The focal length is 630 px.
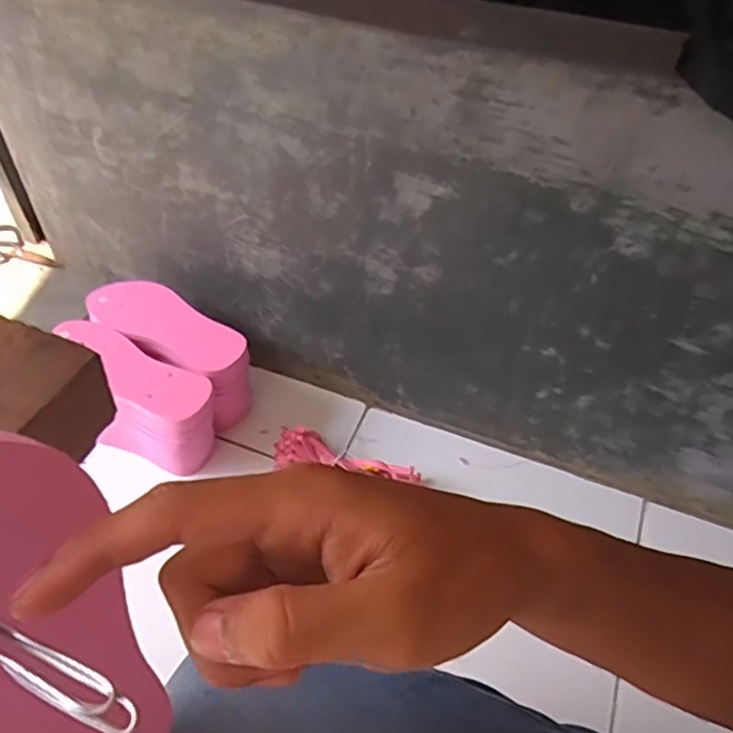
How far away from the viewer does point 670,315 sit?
2.100 ft

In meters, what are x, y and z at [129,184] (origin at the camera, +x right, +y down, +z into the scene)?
(-0.305, -0.236, 0.818)

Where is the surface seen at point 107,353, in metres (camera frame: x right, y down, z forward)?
(-0.333, -0.017, 0.813)

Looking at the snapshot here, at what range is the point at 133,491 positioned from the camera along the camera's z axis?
0.85 m

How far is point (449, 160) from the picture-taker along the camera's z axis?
0.62 m

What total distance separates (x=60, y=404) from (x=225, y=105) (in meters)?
0.54

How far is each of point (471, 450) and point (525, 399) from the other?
12.2 centimetres

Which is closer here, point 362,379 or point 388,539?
point 388,539

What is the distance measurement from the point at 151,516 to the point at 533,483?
2.481 feet

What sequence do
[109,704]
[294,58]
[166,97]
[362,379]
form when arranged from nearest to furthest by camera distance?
[109,704] → [294,58] → [166,97] → [362,379]

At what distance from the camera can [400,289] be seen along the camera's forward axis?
2.515 feet

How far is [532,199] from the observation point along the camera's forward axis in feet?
2.02

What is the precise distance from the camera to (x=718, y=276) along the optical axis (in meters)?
0.59

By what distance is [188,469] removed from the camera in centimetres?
83.8

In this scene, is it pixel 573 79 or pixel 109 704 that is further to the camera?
pixel 573 79

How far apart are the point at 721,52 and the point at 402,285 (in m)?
0.39

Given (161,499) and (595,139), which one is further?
(595,139)

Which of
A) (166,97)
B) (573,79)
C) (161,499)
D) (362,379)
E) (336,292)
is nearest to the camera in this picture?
(161,499)

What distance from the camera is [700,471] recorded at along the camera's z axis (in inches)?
30.13

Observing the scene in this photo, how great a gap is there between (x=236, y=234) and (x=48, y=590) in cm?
69.0

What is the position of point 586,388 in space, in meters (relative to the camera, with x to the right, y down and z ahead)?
(0.262, 0.026, 0.752)

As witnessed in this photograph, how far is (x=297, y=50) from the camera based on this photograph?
0.61m

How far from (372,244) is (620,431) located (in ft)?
1.24
